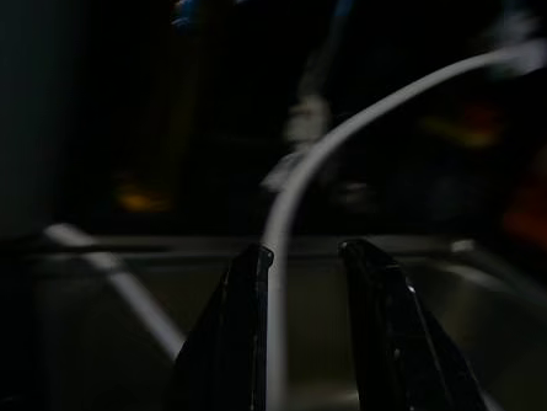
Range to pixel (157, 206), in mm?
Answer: 454
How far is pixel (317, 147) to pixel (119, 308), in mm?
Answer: 200
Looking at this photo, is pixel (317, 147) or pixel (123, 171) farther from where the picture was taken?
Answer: pixel (123, 171)
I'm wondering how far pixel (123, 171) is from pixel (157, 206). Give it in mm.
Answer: 43
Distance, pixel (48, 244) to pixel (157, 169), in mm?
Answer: 114
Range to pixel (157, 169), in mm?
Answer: 439
